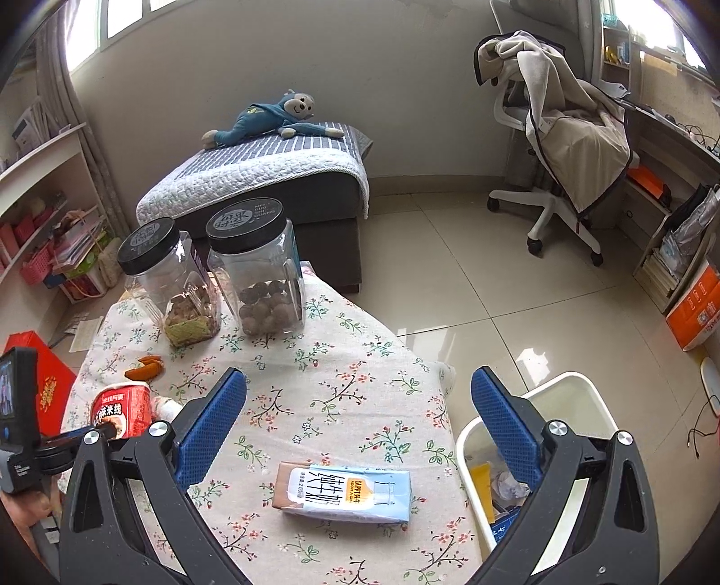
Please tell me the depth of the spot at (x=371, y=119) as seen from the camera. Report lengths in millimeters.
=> That's 945 mm.
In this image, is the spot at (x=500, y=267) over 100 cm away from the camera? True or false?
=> False
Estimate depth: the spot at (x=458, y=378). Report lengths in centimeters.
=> Estimated at 57.1 cm.
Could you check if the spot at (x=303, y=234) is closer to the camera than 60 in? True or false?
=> True
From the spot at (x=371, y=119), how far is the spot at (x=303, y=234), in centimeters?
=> 68.7 cm
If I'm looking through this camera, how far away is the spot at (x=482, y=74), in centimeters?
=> Its depth is about 68.6 cm.
